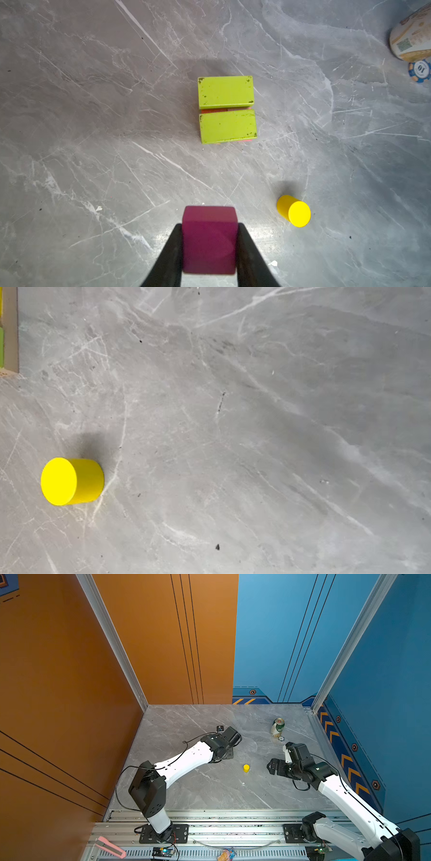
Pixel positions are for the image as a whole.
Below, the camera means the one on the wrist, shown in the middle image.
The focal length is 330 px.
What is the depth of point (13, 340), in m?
0.27
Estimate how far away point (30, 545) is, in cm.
26.4
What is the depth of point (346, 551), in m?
0.19
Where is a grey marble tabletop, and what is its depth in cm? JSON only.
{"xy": [400, 405], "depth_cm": 18.1}
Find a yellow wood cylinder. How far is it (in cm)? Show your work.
Pixel: (71, 481)
Endpoints: (72, 459), (72, 504)
Apparent span = 504 − 459 = 45 px
Physical span ≈ 2.8 cm
Depth = focal length × physical span / apparent span = 330 × 2.8 / 45 = 20.5 cm
